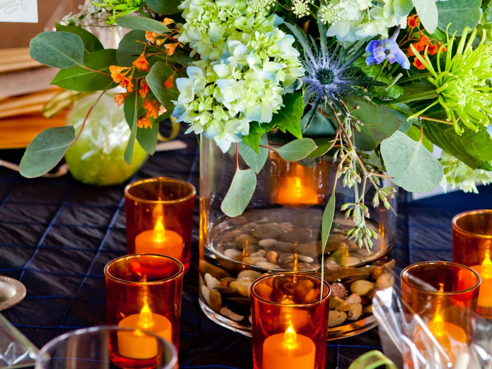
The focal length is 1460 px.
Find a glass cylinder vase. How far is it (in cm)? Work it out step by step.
Position in the image: (287, 240)
Opposite edges: (201, 209), (392, 278)
Size in the image = √((392 - 201)² + (278 - 209)²) = 203 px
Physical size ≈ 14.3 cm
Distance = focal length · physical size / size in the image = 1460 · 14.3 / 203 = 102.8 cm
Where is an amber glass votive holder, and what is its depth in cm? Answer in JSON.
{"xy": [289, 331], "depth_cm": 94.5}
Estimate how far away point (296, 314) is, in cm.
94.0
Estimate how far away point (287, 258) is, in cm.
101.3
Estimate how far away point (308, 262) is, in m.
1.011
